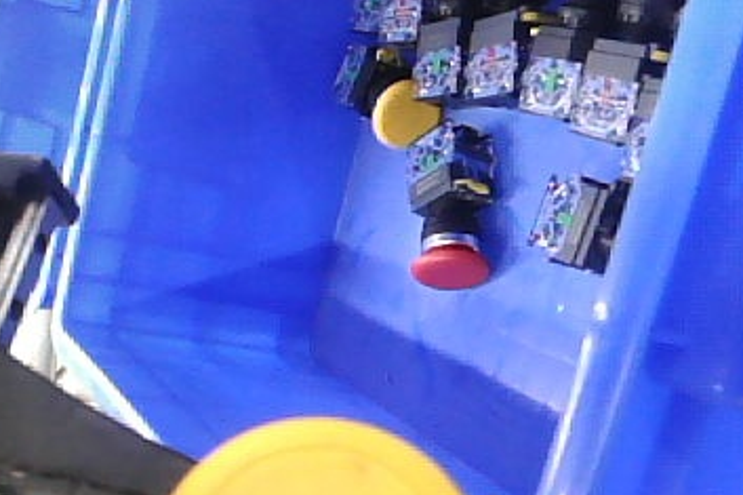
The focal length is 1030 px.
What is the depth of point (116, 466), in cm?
17.0
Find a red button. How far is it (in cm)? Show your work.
Location: (451, 266)
Edge pixels: (411, 267), (489, 267)
Apparent span = 489 − 411 = 78 px
Actual span ≈ 3.8 cm
Distance from the camera = focal length × actual span ÷ apparent span = 1030 × 3.8 ÷ 78 = 50.2 cm
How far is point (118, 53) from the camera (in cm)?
56.4
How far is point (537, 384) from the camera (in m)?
0.46
